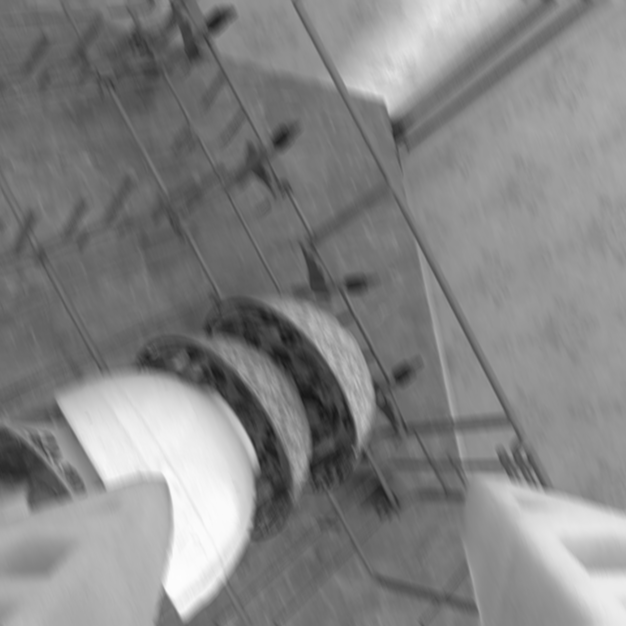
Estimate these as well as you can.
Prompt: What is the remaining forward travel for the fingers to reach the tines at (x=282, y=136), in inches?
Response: 10.0 inches

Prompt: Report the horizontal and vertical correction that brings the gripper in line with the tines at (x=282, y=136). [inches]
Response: Left by 0.8 inches, up by 1.2 inches

